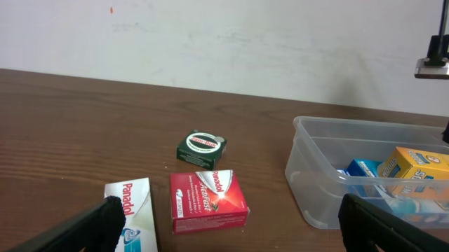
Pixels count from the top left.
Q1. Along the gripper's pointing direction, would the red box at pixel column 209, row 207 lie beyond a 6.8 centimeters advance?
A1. Yes

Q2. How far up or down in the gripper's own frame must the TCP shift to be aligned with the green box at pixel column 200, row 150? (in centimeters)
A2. The gripper should go 11.7 centimeters down.

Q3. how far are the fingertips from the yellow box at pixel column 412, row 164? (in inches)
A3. My estimate: 12.6 inches.

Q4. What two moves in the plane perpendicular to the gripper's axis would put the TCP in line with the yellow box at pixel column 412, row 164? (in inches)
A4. It's 9.7 inches right and 4.1 inches down.

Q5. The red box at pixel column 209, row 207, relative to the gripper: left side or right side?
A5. My answer: left.

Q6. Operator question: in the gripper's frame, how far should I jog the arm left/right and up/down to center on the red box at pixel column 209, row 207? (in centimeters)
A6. Shift 1.9 centimeters left and 12.6 centimeters down.

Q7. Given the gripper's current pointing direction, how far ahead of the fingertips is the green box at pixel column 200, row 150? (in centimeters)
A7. 23.3 centimeters forward.

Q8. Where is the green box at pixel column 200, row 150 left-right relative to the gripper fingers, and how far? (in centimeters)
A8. Probably 4.1 centimeters left.

